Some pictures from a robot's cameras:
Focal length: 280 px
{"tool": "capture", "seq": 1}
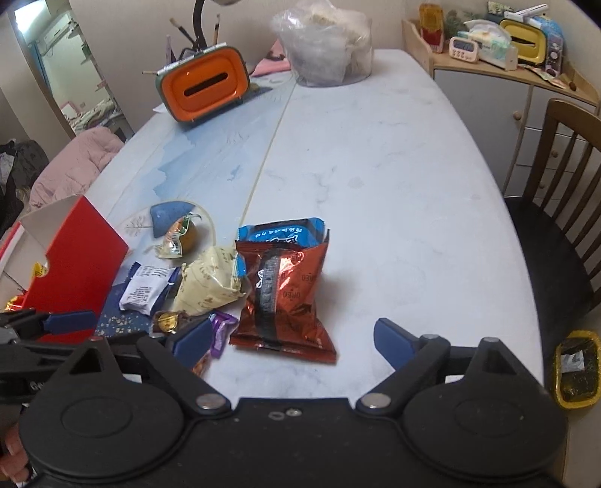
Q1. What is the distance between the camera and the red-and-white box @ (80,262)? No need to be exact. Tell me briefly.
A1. Maybe 10 inches.

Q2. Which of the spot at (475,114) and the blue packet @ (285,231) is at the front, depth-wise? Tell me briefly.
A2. The blue packet @ (285,231), by the look of it.

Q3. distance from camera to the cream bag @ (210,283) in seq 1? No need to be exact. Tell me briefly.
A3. Maybe 9 inches.

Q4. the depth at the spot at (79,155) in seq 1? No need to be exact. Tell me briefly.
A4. Somewhere near 33 inches.

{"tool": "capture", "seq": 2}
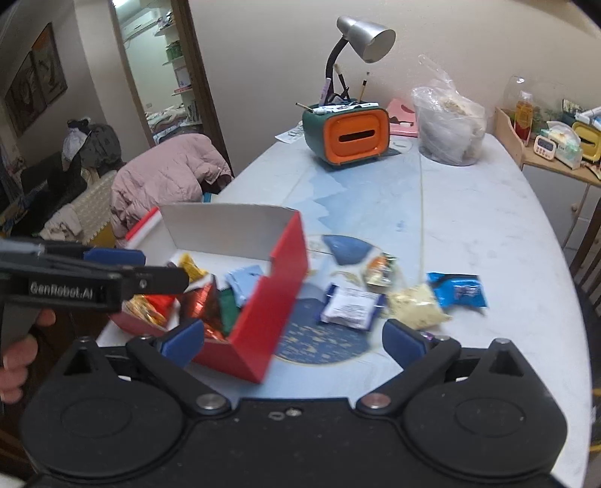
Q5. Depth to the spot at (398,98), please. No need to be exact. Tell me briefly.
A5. Roughly 35 inches from the viewpoint.

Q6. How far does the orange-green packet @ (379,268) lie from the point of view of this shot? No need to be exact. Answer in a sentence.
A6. I'd estimate 15 inches.

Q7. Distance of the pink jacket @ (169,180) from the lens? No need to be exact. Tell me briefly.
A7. About 38 inches.

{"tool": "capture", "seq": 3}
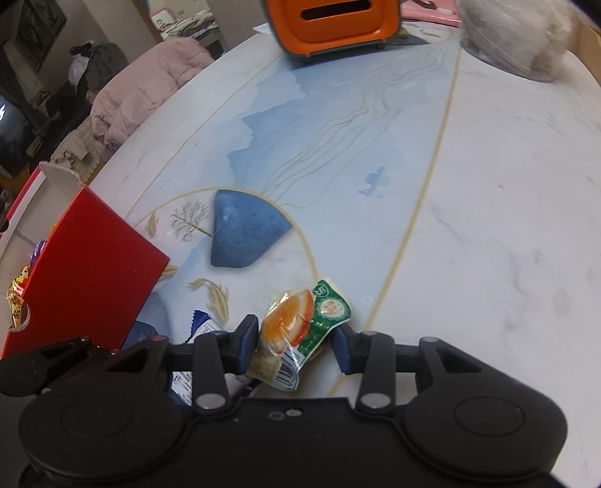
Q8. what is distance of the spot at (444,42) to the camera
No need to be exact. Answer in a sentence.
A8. It's about 12 inches away.

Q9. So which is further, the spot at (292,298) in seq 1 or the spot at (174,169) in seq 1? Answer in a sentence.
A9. The spot at (174,169) in seq 1 is more distant.

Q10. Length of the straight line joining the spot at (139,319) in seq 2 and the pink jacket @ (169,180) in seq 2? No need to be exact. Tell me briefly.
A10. About 33 inches apart.

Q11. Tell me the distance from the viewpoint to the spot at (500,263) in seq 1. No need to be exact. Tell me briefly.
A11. 8 inches from the camera.

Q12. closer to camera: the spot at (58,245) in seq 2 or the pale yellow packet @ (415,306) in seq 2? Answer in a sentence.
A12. The spot at (58,245) in seq 2 is closer to the camera.

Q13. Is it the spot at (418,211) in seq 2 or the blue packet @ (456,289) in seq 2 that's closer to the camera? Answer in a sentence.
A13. The blue packet @ (456,289) in seq 2 sits closer.

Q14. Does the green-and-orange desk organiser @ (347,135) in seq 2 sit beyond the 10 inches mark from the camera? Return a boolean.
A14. true

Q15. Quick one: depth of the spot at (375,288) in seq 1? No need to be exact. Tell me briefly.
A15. 9 inches or so.

